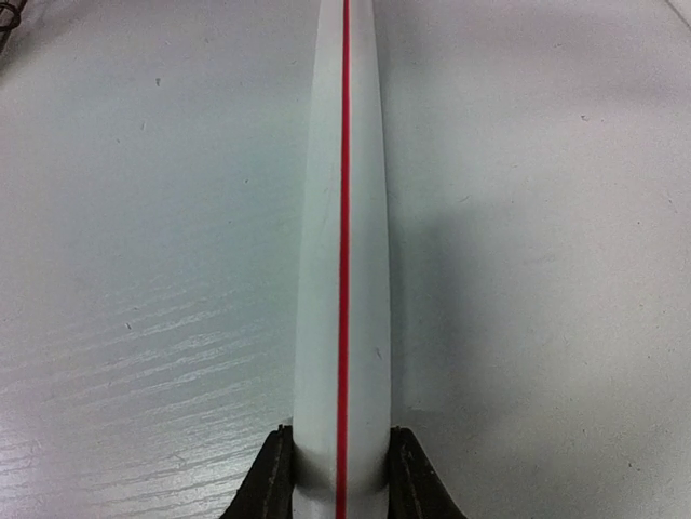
[request] Pick the farther one: pixel (36, 388) or pixel (280, 477).
[reply] pixel (36, 388)
[request] Please report the distance between the lens and pixel (179, 458).
[reply] 9.7 cm
[request] How far away from the viewer does pixel (424, 470) sit?
[reply] 7.2 cm
[request] Which object, pixel (165, 188) or pixel (131, 389), has more distance to the camera?
[reply] pixel (165, 188)
[request] What is the distance between the camera and pixel (411, 424)?
[reply] 10.0 cm
